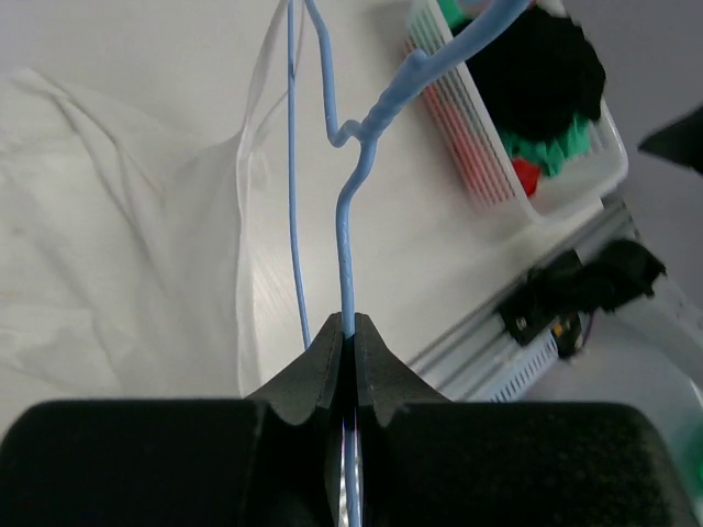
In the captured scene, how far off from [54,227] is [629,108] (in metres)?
0.835

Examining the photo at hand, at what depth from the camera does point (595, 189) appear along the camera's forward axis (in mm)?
596

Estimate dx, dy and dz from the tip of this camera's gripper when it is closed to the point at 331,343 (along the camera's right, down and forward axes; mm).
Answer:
(-4, 2, -38)

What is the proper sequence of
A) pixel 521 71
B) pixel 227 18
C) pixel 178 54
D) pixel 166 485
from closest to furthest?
pixel 166 485
pixel 178 54
pixel 227 18
pixel 521 71

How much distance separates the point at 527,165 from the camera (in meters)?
0.581

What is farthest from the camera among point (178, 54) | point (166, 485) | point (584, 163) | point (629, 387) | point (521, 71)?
point (629, 387)

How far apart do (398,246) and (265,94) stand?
0.228m

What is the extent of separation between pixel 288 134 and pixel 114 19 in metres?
0.193

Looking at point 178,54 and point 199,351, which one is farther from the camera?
point 178,54

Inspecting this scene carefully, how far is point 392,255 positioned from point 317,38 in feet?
0.911

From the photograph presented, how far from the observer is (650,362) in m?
0.737

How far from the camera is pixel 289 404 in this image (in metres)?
0.072

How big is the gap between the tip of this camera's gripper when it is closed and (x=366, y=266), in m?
0.346

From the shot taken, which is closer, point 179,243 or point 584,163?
point 179,243

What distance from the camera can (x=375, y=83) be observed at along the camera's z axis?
0.551 meters

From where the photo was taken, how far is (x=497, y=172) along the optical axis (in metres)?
0.524

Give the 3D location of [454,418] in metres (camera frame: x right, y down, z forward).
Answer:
(0.008, 0.011, 0.033)

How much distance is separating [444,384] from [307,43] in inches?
17.32

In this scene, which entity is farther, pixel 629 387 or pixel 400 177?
pixel 629 387

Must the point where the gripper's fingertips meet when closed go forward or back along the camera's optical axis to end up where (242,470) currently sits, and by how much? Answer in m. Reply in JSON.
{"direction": "back", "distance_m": 0.117}

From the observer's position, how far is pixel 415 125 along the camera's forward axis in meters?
0.571

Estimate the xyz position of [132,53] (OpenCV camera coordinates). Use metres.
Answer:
(-0.214, -0.209, 0.411)

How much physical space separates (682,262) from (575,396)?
357mm

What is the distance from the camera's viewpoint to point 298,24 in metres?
0.507

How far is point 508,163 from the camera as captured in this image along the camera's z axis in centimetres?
49.5

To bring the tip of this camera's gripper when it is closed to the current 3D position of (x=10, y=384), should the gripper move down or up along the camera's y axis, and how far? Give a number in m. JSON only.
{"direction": "down", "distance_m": 0.070}

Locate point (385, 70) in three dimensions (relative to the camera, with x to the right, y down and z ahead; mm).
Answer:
(41, -262, 563)
